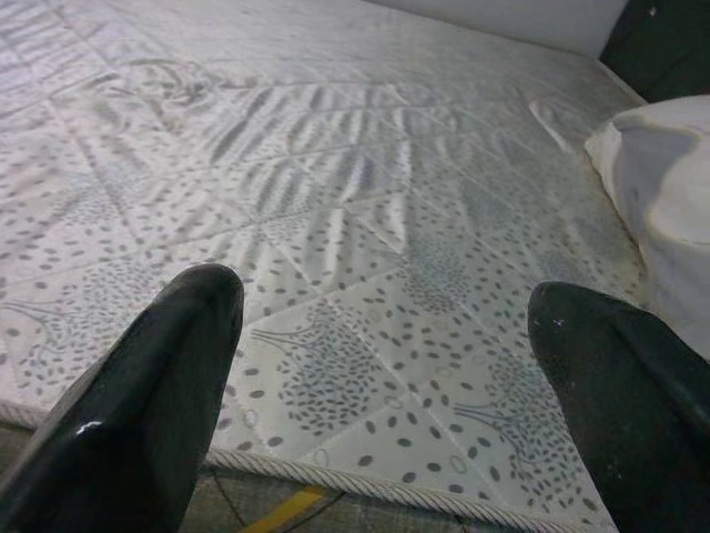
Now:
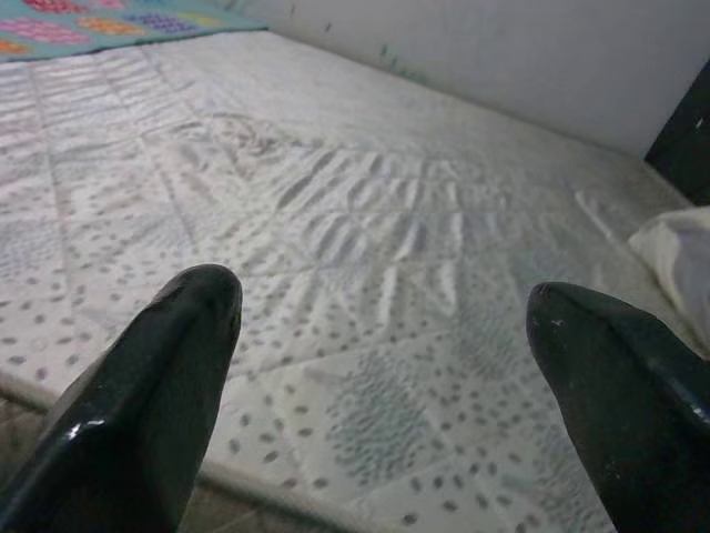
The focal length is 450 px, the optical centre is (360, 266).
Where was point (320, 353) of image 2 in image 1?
[266, 312]
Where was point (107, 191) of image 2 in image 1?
[16, 167]
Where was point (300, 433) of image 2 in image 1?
[251, 396]
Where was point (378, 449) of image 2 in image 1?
[332, 398]
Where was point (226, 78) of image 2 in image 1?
[142, 17]
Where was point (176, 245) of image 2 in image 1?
[103, 219]
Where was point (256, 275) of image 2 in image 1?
[194, 240]
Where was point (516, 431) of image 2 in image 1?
[468, 360]
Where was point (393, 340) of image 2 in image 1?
[342, 287]
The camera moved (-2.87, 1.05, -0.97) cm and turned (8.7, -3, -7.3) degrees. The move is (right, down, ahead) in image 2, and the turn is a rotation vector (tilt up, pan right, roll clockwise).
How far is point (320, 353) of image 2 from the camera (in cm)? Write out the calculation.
Same point in image 1: (266, 312)
Lens distortion: small
Corrected for the turn = (266, 312) rotated by (-8.7, 3, 7.3) degrees = (279, 370)
Parallax in x = 279 − 320 = -41 px
Pixels from centre = 279 − 360 = -81 px
Depth = (focal length × move right − pixels from centre × move ahead) / parallax = (450 × (-2.87) − (-81) × (-0.97)) / (-41) = (-1291.5 − 78.57) / (-41) = -1370.07 / (-41) = 33.4 cm
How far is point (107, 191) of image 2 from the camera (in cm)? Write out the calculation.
Same point in image 1: (16, 167)
Lens distortion: small
Corrected for the turn = (16, 167) rotated by (-8.7, 3, 7.3) degrees = (71, 200)
Parallax in x = 71 − 107 = -36 px
Pixels from centre = 71 − 360 = -289 px
Depth = (focal length × move right − pixels from centre × move ahead) / parallax = (450 × (-2.87) − (-289) × (-0.97)) / (-36) = (-1291.5 − 280.33) / (-36) = -1571.83 / (-36) = 43.7 cm
